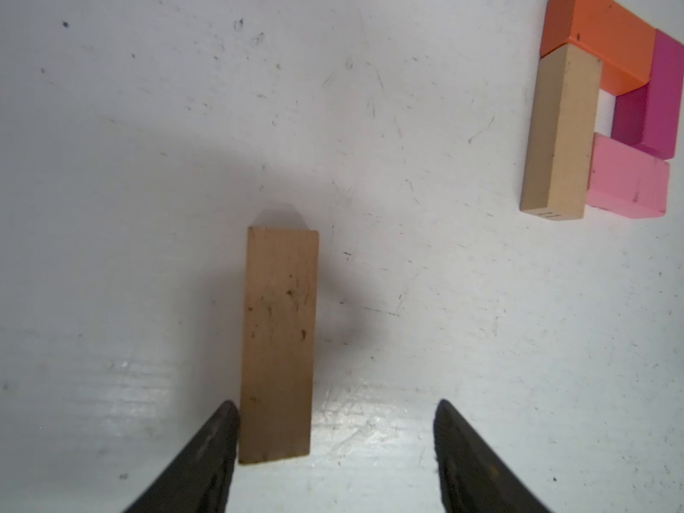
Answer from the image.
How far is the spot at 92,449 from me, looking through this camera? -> about 9.4 cm
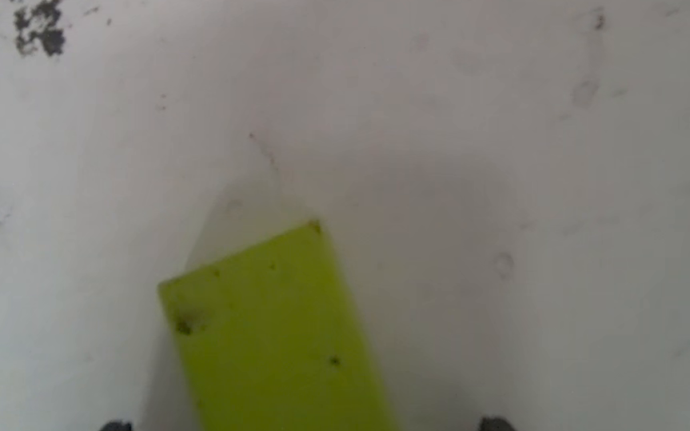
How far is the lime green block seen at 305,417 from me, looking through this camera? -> about 8.9 cm
